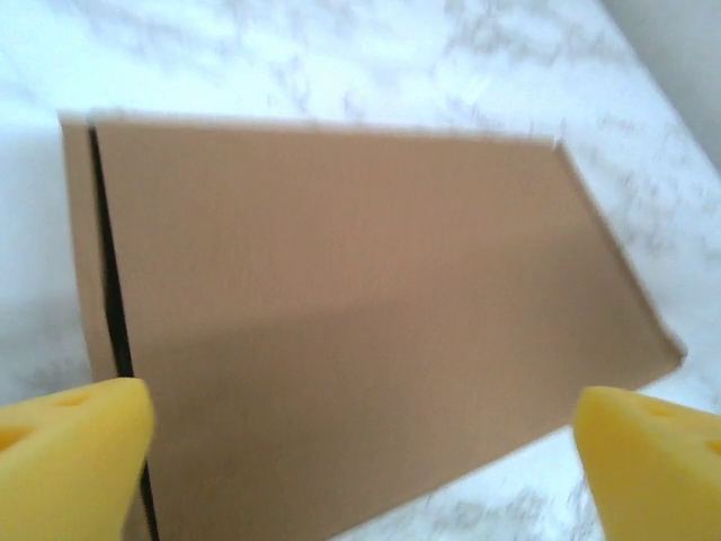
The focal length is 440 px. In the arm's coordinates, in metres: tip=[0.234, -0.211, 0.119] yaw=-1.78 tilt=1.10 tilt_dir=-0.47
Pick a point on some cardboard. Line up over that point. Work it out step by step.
Cardboard: at (364, 312)
Where the gripper would land: (275, 445)
Offset right in the picture ≈ 0.032 m
Offset up in the picture ≈ 0.054 m
Picture right, in the arm's axes = (cos(yaw), sin(yaw)) = (cos(-1.78), sin(-1.78)) = (-0.208, -0.978)
Picture up, in the arm's axes = (-sin(yaw), cos(yaw)) = (0.978, -0.208)
Move = offset right × picture right + offset up × picture up = 0.032 × (-0.208, -0.978) + 0.054 × (0.978, -0.208) = (0.046, -0.043) m
Goal = tip + move = (0.234, -0.211) + (0.046, -0.043) = (0.280, -0.254) m
Length of the move = √(0.046² + (-0.043)²) = 0.063 m
Lined up already (within 0.02 m)? 0.063 ≥ 0.02, so no
